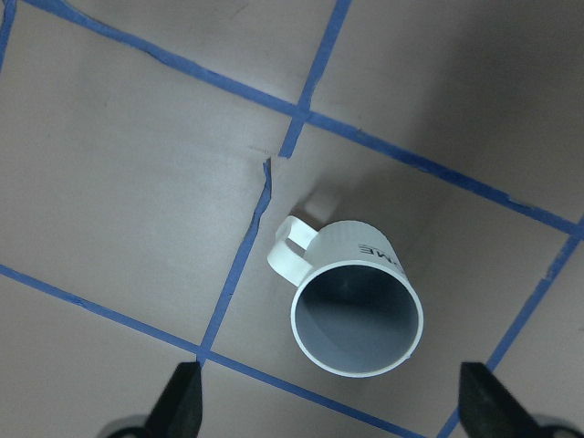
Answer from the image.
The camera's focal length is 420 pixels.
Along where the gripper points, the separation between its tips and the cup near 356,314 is 18.6 centimeters.
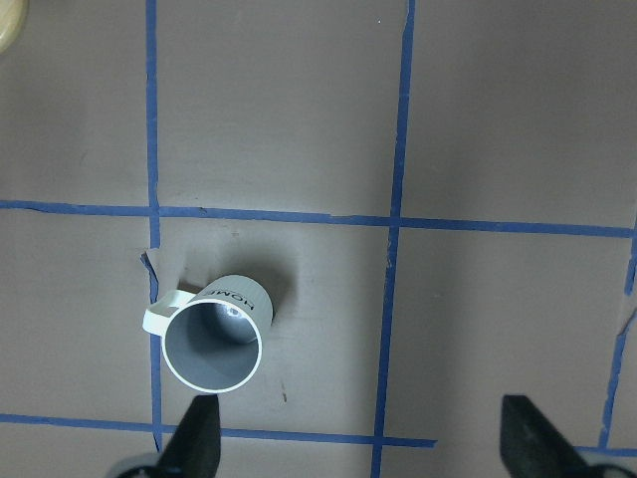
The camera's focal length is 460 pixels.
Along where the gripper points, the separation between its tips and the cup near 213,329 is 31.0 centimeters.
